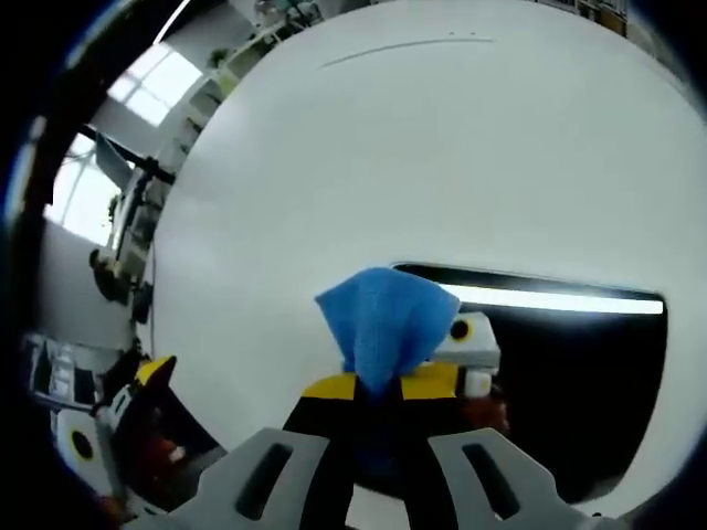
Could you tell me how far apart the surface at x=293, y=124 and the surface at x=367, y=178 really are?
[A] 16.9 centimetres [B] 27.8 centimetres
A

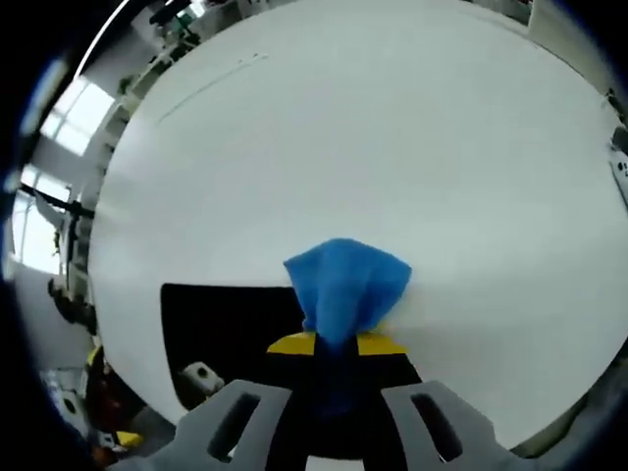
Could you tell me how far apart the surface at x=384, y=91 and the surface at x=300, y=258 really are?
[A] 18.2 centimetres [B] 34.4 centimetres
A

